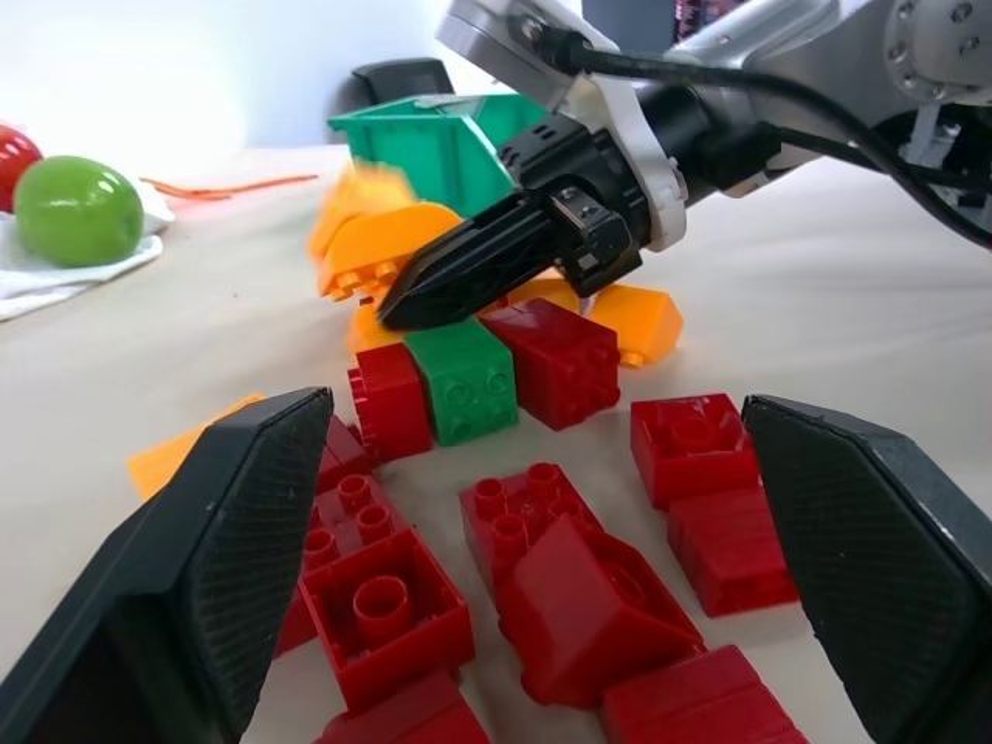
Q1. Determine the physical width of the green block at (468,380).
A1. 30 mm

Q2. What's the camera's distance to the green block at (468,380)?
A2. 204 mm

